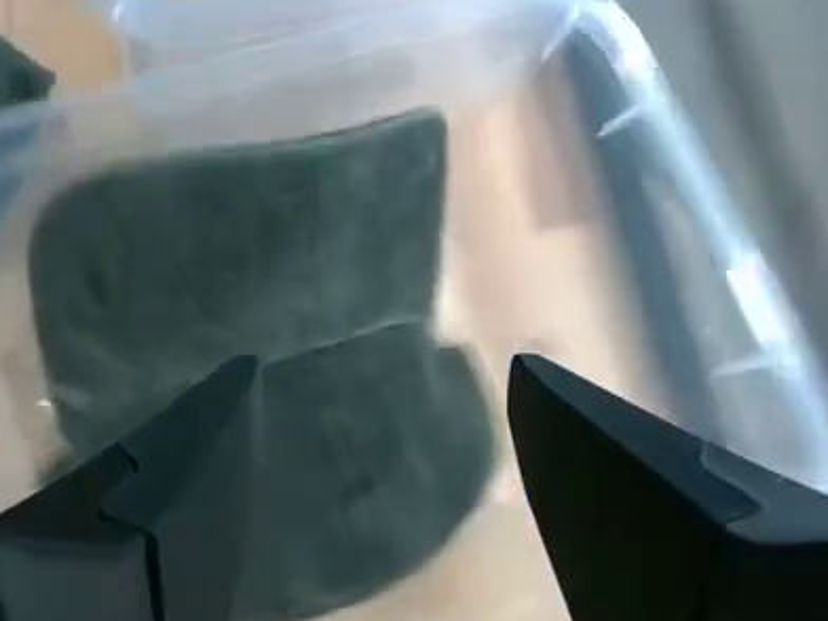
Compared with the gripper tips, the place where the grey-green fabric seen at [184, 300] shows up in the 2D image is higher.
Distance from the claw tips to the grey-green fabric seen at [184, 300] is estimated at 12 centimetres.
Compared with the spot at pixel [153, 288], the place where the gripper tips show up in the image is lower.
